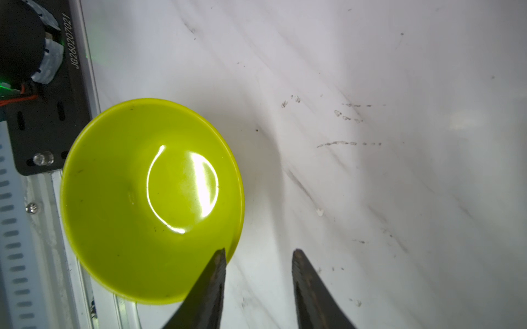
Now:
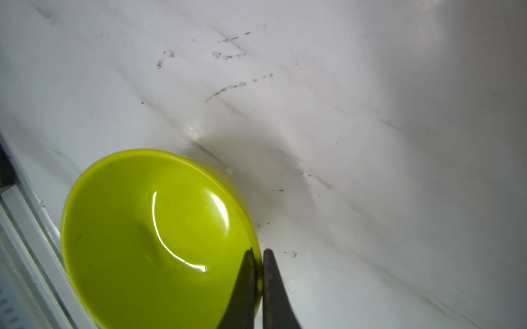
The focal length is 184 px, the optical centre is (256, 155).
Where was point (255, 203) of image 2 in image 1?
[335, 247]
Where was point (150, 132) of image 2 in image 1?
[256, 157]
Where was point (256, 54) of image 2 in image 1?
[372, 124]
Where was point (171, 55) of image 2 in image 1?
[297, 100]
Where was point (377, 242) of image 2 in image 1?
[436, 311]
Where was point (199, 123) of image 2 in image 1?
[304, 163]
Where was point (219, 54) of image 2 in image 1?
[340, 114]
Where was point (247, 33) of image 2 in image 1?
[369, 105]
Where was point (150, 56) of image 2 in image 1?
[277, 95]
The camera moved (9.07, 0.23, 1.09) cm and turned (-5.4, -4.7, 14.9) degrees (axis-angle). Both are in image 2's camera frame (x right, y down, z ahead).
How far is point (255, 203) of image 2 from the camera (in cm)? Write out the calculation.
Same point in image 1: (335, 247)
Lens distortion: small, but non-square pixels can throw off triangulation
Depth by eye ≈ 13.7 cm
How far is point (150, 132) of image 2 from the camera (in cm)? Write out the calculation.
Same point in image 1: (256, 157)
Lens distortion: small
With the camera's turn undone = (256, 157) rotated by (5.4, 4.7, -14.9) degrees = (269, 138)
Shift in x = 269 - 150 = 119 px
Pixels from centre = 269 - 256 = 13 px
Depth = (focal length * move right - pixels from centre * move ahead) / shift = (184 * 9.07 - 13 * 1.09) / 119 = (1668.88 - 14.17) / 119 = 1654.71 / 119 = 13.9 cm
